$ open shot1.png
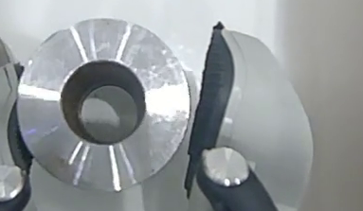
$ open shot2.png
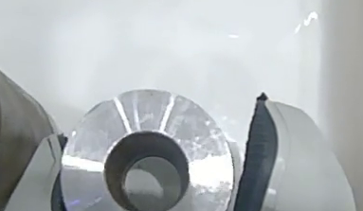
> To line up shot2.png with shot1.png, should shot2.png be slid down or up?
up
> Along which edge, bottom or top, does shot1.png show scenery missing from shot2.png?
bottom
